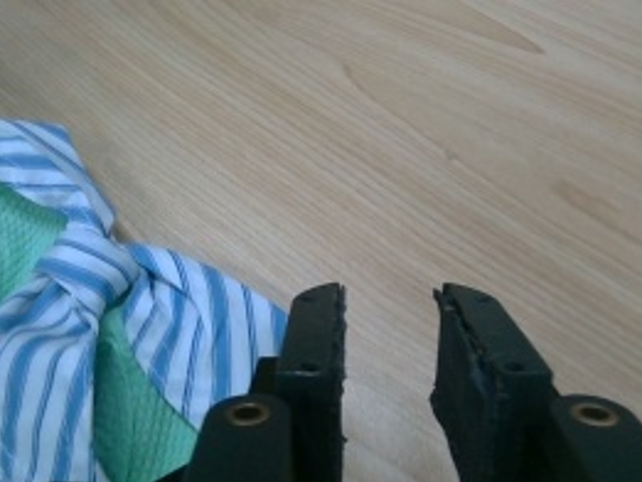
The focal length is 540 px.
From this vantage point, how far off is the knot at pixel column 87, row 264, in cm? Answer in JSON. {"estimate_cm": 14.3}
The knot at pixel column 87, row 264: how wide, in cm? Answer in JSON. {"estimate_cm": 2.3}
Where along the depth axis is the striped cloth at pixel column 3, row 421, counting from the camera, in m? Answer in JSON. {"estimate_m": 0.124}
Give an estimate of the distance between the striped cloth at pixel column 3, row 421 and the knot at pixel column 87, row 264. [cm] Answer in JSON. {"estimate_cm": 4.4}
